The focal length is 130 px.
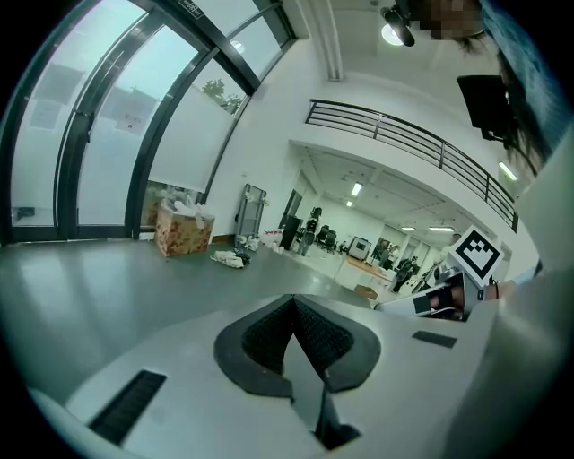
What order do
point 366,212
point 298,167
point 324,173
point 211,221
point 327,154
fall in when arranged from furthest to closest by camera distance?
1. point 366,212
2. point 324,173
3. point 298,167
4. point 327,154
5. point 211,221

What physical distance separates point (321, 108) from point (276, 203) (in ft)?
8.538

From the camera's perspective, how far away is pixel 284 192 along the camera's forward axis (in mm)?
3611

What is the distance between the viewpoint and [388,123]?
80.27 inches

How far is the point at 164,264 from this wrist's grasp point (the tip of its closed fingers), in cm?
162.6

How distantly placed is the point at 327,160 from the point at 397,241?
21.355ft

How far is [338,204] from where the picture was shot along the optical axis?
7.070 m

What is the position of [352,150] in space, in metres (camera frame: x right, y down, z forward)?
(1.196, -1.512, 2.210)

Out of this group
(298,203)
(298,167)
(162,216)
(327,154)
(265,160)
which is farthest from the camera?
(298,203)

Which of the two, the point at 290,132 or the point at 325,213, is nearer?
the point at 290,132

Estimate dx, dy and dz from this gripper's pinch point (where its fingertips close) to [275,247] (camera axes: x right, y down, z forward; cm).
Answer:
(-30.3, 33.3, 279.0)

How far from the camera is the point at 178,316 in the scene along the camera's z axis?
27.73 inches

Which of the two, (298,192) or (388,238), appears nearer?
(298,192)

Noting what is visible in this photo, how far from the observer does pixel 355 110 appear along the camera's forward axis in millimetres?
2257

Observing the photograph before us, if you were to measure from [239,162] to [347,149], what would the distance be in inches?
77.35

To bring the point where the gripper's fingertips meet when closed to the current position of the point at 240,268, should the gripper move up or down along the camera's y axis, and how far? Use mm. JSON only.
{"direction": "down", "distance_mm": 458}

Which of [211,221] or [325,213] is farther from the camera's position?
[325,213]

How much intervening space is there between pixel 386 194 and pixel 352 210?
3188 millimetres

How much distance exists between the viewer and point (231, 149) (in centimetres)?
178.2

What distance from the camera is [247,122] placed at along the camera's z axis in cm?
168.4

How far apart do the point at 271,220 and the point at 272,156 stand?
62.68 inches

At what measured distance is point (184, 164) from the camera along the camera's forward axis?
138.4 cm

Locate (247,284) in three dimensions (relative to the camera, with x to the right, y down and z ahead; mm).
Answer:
(-469, 619, 1439)

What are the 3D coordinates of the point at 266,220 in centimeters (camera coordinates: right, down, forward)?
(-56.1, -22.5, 332.3)

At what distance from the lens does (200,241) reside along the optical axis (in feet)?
5.182

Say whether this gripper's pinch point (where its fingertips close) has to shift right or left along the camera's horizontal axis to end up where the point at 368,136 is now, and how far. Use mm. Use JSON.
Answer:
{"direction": "right", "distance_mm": 1596}

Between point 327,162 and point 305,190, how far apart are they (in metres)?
2.237
